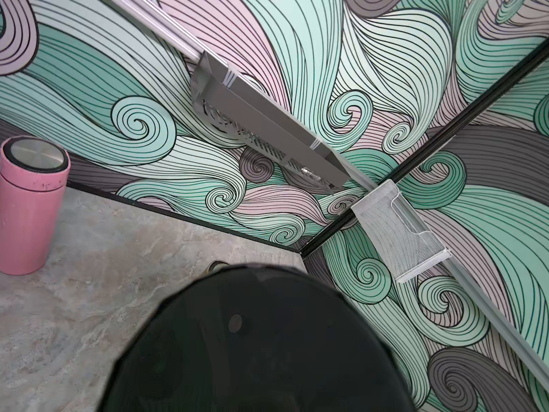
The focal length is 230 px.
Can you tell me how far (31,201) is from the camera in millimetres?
266

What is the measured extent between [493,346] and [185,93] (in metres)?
0.91

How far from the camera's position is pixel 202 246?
65.4cm

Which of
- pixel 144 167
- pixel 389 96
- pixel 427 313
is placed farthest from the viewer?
pixel 427 313

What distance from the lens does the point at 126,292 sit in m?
0.44

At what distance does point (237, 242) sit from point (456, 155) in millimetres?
725

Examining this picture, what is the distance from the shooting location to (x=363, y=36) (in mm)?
519

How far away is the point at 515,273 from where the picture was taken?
598 mm

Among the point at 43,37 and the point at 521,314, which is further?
the point at 521,314

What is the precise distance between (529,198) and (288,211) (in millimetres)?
624

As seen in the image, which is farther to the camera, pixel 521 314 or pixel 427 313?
pixel 427 313

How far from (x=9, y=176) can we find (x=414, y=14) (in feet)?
2.46

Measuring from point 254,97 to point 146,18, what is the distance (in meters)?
0.22

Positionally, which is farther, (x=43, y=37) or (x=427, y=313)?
(x=427, y=313)

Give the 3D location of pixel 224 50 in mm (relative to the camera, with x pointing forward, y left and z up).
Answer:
(455, 100, 287)

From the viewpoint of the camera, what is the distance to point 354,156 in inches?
29.72

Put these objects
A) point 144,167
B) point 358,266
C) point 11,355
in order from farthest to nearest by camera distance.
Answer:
point 358,266 > point 144,167 > point 11,355

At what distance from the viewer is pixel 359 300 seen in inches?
33.07

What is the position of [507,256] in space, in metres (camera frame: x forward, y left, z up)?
(0.613, -0.570, -0.117)

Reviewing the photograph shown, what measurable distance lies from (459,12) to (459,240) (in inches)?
20.48

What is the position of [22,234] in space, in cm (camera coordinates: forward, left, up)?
(29.3, 35.4, -3.7)

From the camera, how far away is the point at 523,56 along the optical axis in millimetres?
682

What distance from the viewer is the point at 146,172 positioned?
1.892 feet
